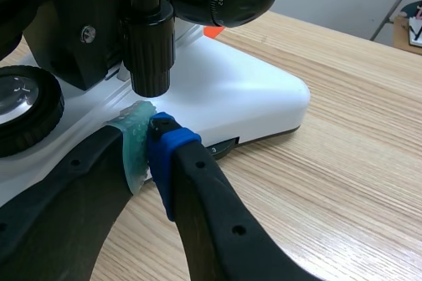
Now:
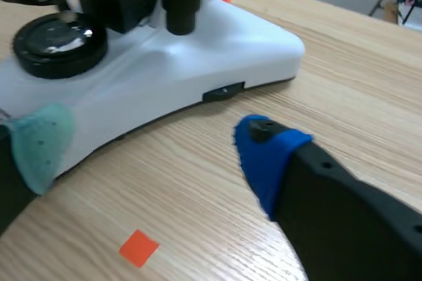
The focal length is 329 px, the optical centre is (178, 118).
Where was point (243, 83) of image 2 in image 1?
[237, 138]
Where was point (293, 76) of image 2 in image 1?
[297, 126]
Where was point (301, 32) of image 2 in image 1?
[305, 66]
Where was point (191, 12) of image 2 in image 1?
[160, 71]
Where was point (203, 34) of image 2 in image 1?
[186, 84]
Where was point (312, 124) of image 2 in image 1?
[321, 186]
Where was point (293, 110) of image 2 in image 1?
[298, 169]
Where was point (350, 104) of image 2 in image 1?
[367, 158]
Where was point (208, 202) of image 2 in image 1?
out of view
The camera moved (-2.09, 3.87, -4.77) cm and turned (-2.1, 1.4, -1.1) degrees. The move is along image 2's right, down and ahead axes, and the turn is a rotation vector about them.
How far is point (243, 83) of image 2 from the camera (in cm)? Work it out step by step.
Match in image 1: (237, 138)
Lens distortion: small
With the camera's turn undone = (237, 138) rotated by (2.1, -1.4, 1.1) degrees = (228, 127)
Shift in y = 127 - 83 = 44 px
Pixels from centre = 127 - 118 = 9 px
Depth = (focal length * move down - pixels from centre * move ahead) / shift = (329 * 3.87 - 9 * (-4.77)) / 44 = (1273.23 - (-42.93)) / 44 = 1316.16 / 44 = 29.9 cm
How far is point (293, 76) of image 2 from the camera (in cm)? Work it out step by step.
Match in image 1: (297, 126)
Lens distortion: small
With the camera's turn undone = (297, 126) rotated by (2.1, -1.4, 1.1) degrees = (288, 116)
Shift in y = 116 - 76 = 40 px
Pixels from centre = 116 - 118 = -2 px
Depth = (focal length * move down - pixels from centre * move ahead) / shift = (329 * 3.87 - (-2) * (-4.77)) / 40 = (1273.23 - 9.54) / 40 = 1263.69 / 40 = 31.6 cm
